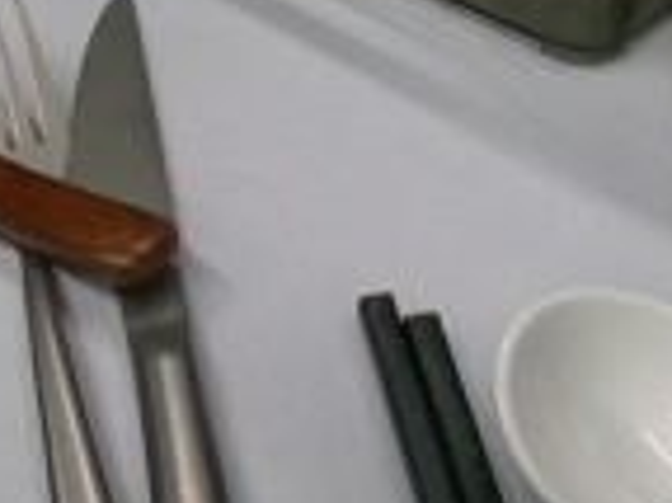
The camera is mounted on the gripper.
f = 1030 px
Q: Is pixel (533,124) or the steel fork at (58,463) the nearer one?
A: The steel fork at (58,463).
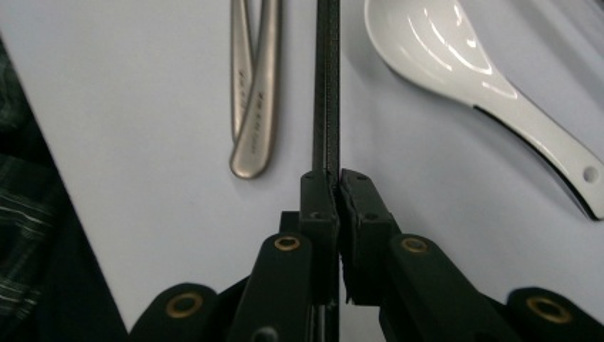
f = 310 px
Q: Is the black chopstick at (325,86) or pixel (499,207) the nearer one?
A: The black chopstick at (325,86).
